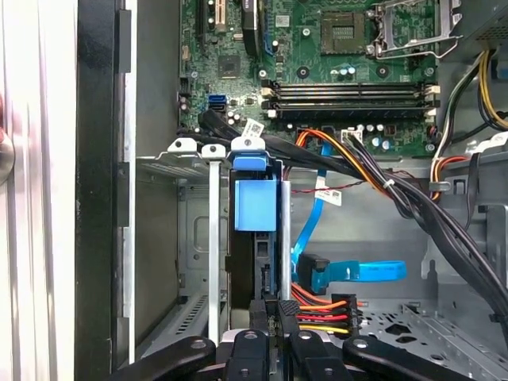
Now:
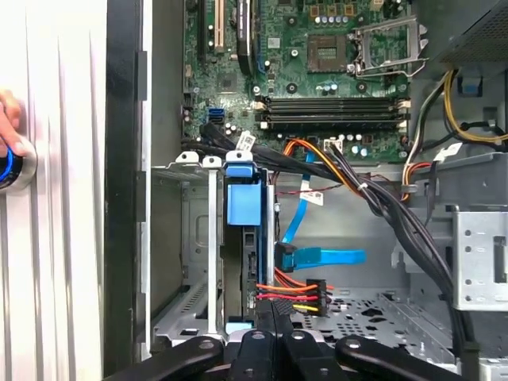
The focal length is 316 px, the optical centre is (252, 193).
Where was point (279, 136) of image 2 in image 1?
[289, 126]
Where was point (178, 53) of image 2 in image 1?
[175, 33]
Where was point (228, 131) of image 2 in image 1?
[231, 120]
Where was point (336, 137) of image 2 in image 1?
[354, 128]
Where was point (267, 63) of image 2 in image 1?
[275, 43]
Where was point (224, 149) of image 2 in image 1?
[226, 140]
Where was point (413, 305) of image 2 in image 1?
[442, 319]
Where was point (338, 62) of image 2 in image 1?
[356, 42]
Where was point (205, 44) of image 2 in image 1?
[205, 21]
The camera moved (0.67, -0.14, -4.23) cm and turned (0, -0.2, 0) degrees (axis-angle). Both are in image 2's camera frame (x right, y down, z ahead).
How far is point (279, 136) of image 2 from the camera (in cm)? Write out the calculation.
In image 1: (289, 126)
Lens distortion: small
Without the rotation = (289, 126) rotated by (0, 0.2, 0) degrees = (290, 126)
Shift in x = 290 - 279 = 11 px
Pixels from centre = 290 - 252 = 38 px
Depth = (focal length * move right - pixels from centre * move ahead) / shift = (316 * 0.67 - 38 * (-4.23)) / 11 = (211.72 - (-160.74)) / 11 = 372.46 / 11 = 33.9 cm
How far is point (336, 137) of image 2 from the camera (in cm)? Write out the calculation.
In image 1: (354, 128)
Lens distortion: small
Without the rotation = (354, 128) rotated by (0, 0.2, 0) degrees = (355, 128)
Shift in x = 355 - 336 = 19 px
Pixels from centre = 355 - 252 = 103 px
Depth = (focal length * move right - pixels from centre * move ahead) / shift = (316 * 0.67 - 103 * (-4.23)) / 19 = (211.72 - (-435.69)) / 19 = 647.41 / 19 = 34.1 cm
